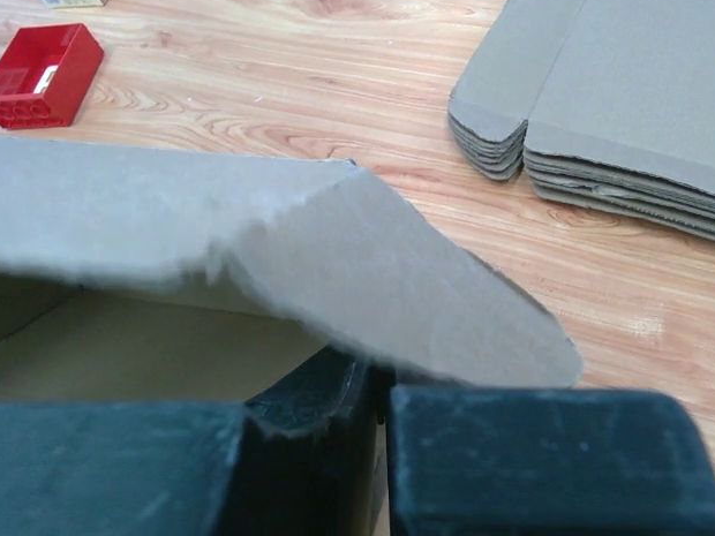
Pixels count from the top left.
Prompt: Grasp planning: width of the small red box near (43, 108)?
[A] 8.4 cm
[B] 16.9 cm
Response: A

